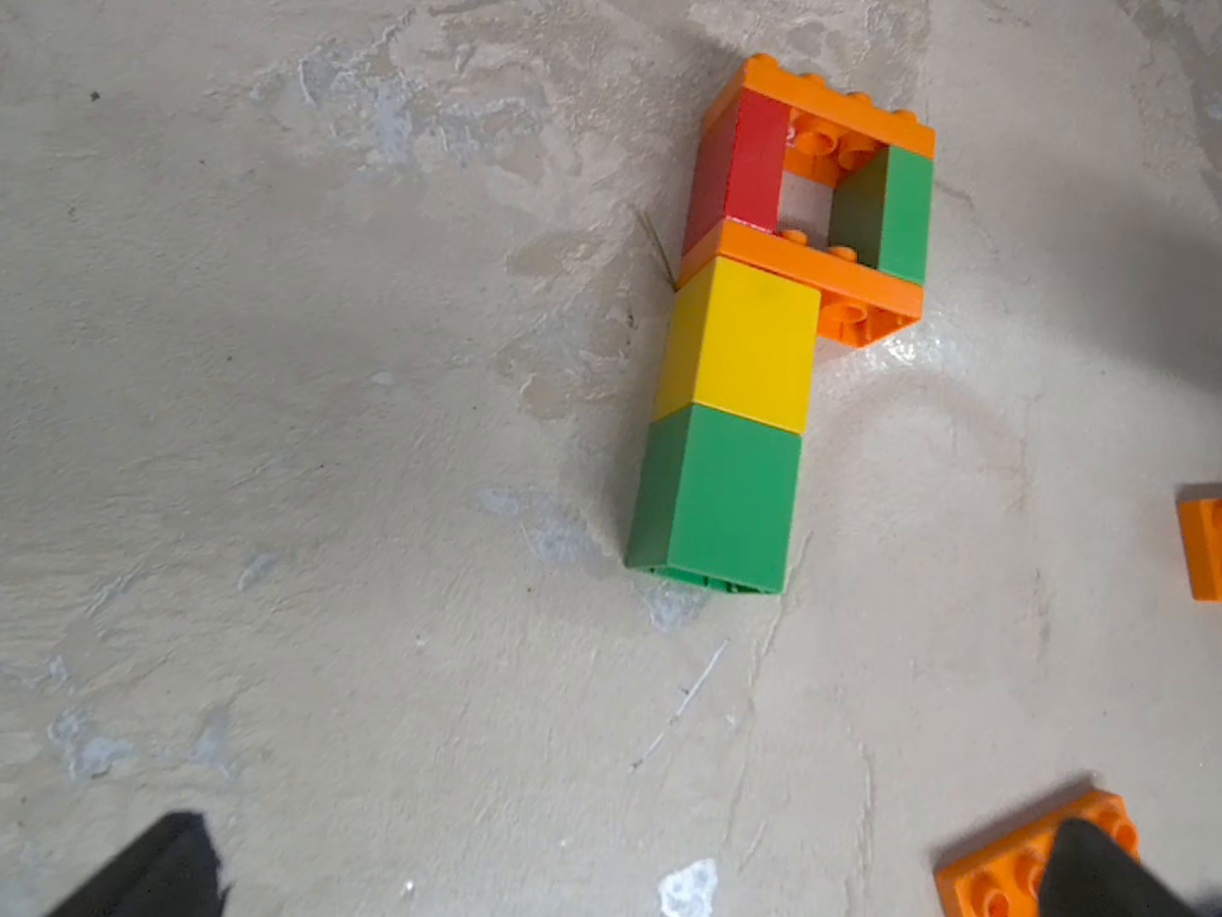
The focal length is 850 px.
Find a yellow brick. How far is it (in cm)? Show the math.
Location: (746, 317)
Opposite edges: (730, 413), (749, 266)
Size in pixels = sqrt((749 - 730)^2 + (413 - 266)^2) = 148 px
Actual size: about 3.8 cm
Distance = focal length * actual size / size in pixels = 850 * 3.8 / 148 = 21.8 cm
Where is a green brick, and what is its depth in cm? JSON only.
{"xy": [721, 464], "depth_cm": 21.2}
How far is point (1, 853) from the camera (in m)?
0.178
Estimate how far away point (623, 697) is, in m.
0.223
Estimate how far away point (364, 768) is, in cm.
20.2
